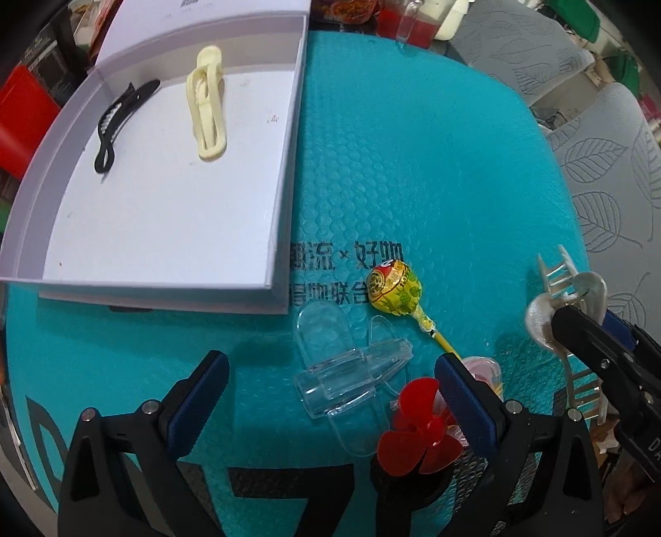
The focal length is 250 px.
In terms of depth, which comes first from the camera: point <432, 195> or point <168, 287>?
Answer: point <168, 287>
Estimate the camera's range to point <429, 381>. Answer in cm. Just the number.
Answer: 10.3
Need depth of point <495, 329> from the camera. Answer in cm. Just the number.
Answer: 13.7
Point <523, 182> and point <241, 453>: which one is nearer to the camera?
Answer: point <241, 453>
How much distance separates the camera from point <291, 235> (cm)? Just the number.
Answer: 13.6
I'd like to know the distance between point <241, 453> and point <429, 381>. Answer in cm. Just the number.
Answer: 10.3
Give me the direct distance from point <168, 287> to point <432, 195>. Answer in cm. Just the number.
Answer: 15.6
